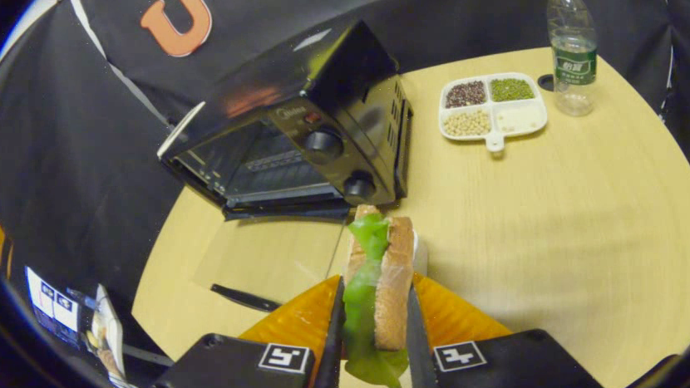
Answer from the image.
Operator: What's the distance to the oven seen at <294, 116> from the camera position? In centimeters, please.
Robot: The oven seen at <294, 116> sits about 22.4 cm away.
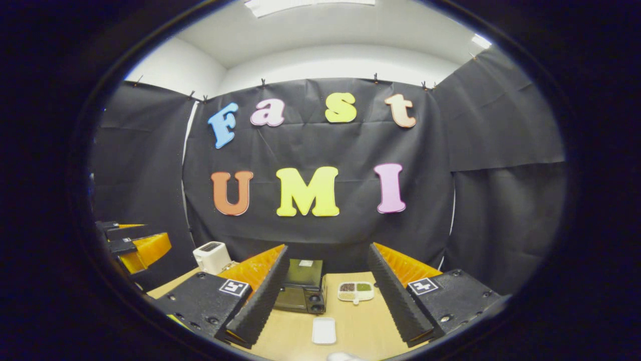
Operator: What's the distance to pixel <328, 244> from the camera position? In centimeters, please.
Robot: Pixel <328, 244> sits about 84.8 cm away.
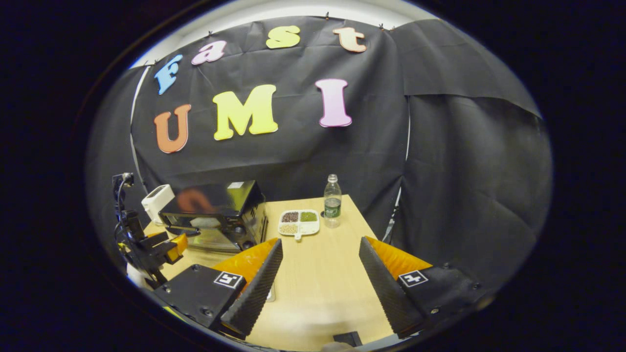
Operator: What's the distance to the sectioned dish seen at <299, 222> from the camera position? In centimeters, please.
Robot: The sectioned dish seen at <299, 222> sits about 58.5 cm away.
